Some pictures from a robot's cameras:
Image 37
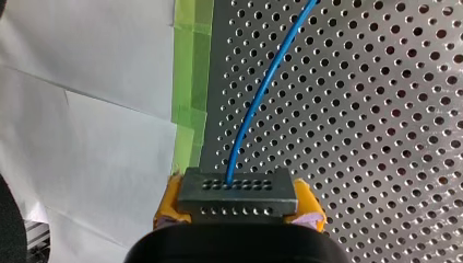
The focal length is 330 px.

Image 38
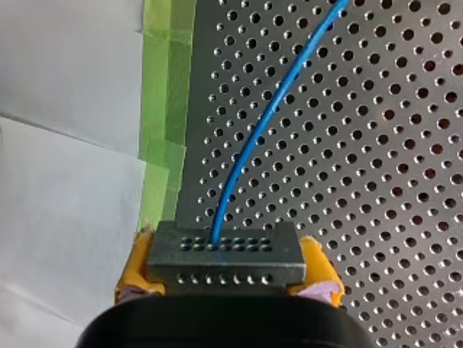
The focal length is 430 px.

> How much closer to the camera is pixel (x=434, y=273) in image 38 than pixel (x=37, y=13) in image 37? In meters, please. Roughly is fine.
0.12 meters.
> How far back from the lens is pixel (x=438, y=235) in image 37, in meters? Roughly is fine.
About 0.36 meters.
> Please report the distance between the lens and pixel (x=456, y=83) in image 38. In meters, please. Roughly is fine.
About 0.33 meters.
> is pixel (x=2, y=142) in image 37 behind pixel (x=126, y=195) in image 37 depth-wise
Yes.
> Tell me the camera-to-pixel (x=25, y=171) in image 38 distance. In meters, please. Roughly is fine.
About 0.51 meters.
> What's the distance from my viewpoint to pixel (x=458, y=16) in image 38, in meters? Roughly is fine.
About 0.32 meters.
